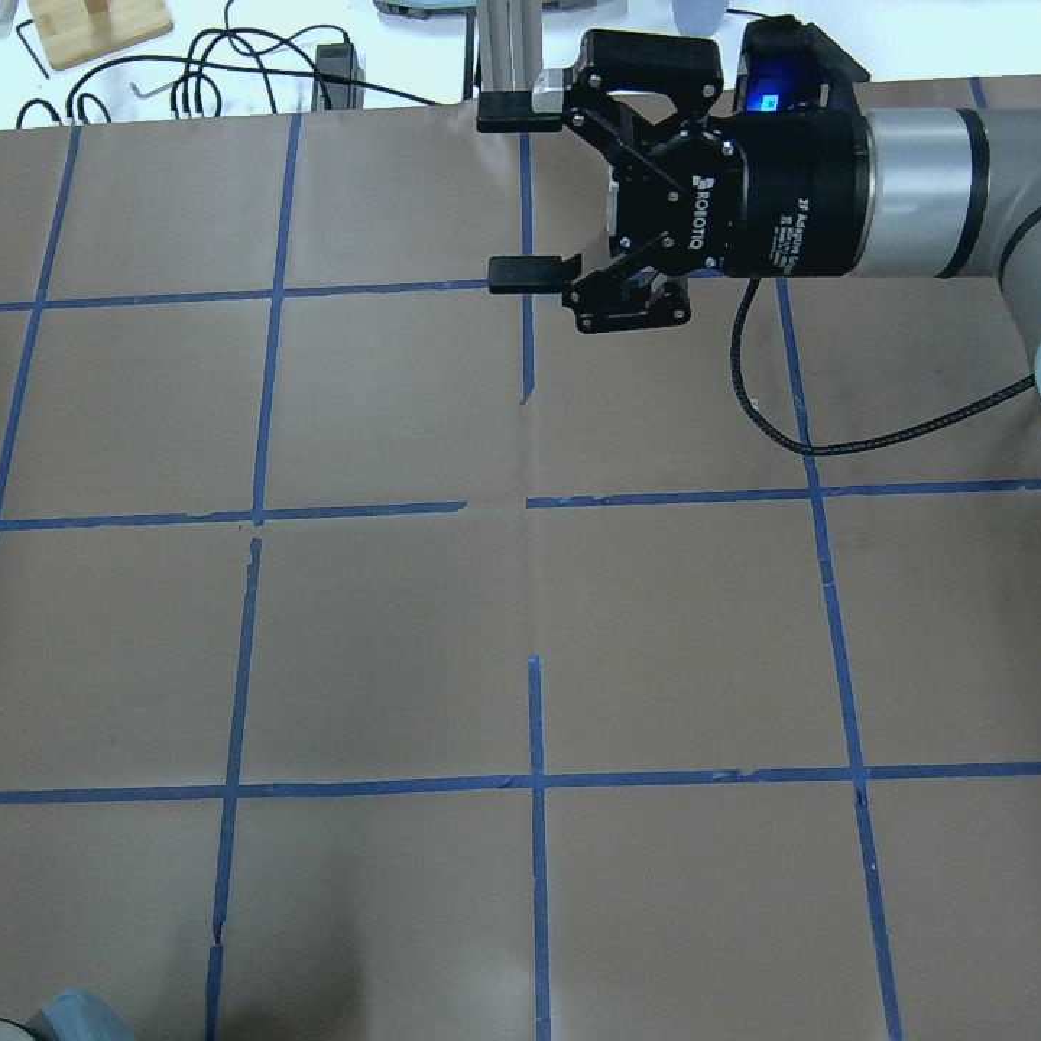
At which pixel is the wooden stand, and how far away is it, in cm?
(70, 32), 126.0 cm
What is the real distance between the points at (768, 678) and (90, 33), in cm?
112.3
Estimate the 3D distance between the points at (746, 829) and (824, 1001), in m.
0.125
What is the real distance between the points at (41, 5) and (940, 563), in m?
1.259
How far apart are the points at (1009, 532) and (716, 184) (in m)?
0.533
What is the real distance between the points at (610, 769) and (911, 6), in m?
1.002
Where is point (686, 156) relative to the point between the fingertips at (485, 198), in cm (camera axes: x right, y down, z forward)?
9.0, -0.8, -3.5
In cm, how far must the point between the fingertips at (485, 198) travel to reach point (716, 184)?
10.9
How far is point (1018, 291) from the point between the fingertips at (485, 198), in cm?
24.0
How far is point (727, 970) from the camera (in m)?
0.720
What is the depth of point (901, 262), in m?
0.462
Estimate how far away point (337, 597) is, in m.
0.859
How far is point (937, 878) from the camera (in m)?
0.742
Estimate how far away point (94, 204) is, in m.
1.051
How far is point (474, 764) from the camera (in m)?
0.792
